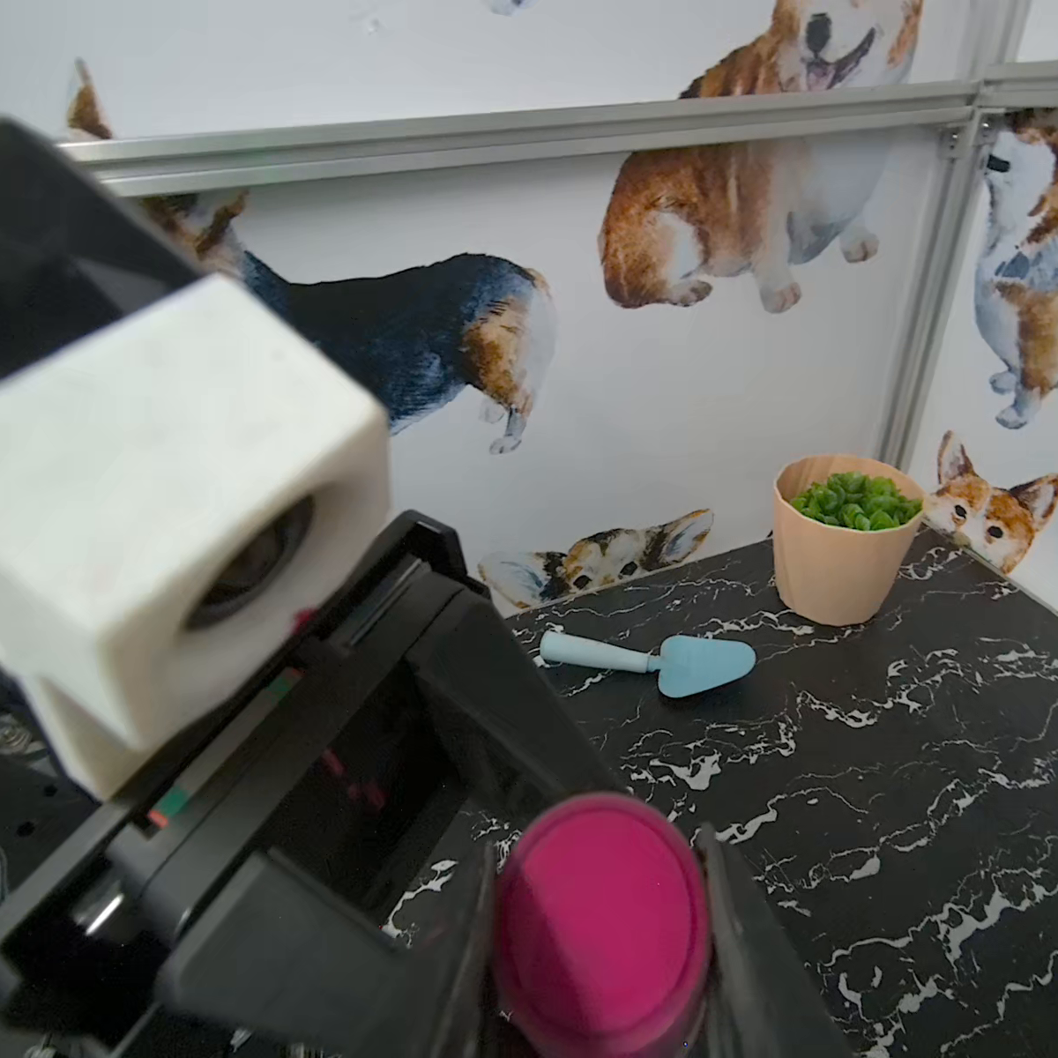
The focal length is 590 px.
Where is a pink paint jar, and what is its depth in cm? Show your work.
Pixel: (599, 964)
Edge pixels: (496, 925), (708, 925)
Span in the image = 708 - 496 = 212 px
Real span ≈ 2.7 cm
Distance = focal length · real span / span in the image = 590 · 2.7 / 212 = 7.5 cm
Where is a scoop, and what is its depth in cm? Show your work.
Pixel: (693, 663)
Edge pixels: (554, 662), (751, 669)
Span in the image = √((751 - 554)² + (669 - 662)²) = 197 px
Real span ≈ 18.0 cm
Distance = focal length · real span / span in the image = 590 · 18.0 / 197 = 53.9 cm
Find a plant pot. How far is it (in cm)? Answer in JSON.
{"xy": [834, 567], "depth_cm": 53.2}
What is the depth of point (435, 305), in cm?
49.6
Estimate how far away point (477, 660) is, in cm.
11.4
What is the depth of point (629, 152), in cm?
49.4
